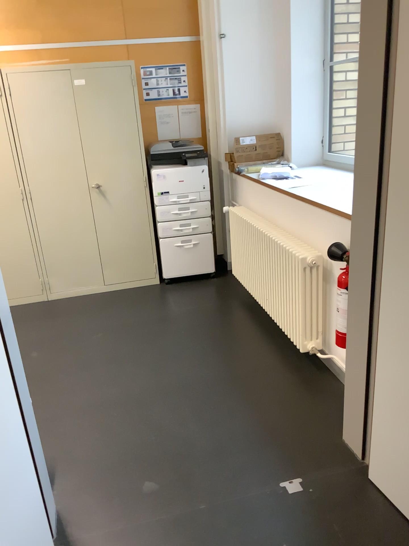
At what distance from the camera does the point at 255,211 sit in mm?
3539

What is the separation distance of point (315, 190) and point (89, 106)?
1.94m

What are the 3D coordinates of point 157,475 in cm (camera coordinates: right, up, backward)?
(-20, -91, -198)

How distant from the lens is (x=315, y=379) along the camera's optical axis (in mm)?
2570

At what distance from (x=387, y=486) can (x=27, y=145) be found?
11.0ft

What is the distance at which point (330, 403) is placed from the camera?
2.36 metres

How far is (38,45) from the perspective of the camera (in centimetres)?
385

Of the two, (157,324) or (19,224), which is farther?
(19,224)

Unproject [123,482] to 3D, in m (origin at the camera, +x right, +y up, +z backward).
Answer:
(-0.35, -0.93, -1.95)

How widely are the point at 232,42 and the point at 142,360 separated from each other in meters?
2.76

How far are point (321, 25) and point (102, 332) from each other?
2957mm

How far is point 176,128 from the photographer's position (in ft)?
14.2

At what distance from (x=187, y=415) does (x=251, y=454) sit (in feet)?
1.42

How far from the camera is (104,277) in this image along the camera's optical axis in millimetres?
4090

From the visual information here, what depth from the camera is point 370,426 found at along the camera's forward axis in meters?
1.77

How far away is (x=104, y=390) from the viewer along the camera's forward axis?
2.63m

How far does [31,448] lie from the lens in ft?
4.95

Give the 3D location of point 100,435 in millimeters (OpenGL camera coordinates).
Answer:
(-516, -836, -2256)

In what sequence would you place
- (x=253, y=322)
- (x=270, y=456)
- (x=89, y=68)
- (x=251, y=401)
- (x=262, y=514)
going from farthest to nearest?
(x=89, y=68) > (x=253, y=322) > (x=251, y=401) > (x=270, y=456) > (x=262, y=514)

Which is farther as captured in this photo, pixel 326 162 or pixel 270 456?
pixel 326 162

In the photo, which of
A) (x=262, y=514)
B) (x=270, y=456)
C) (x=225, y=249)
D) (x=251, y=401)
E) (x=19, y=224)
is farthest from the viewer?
(x=225, y=249)

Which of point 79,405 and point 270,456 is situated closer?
point 270,456

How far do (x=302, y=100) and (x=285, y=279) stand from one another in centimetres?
184
